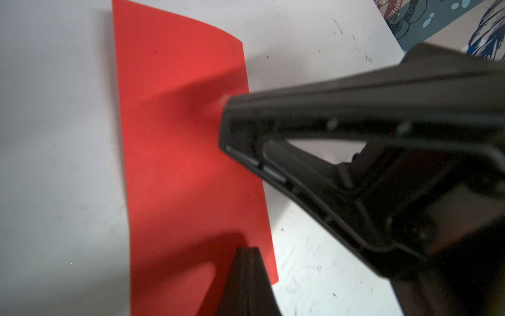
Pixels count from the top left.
the red paper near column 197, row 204 observed depth (millimetres):
95
the red paper above/below tool axis (wrist cam) (millimetres; positive means down):
-23
the red paper left or right of hand:
left
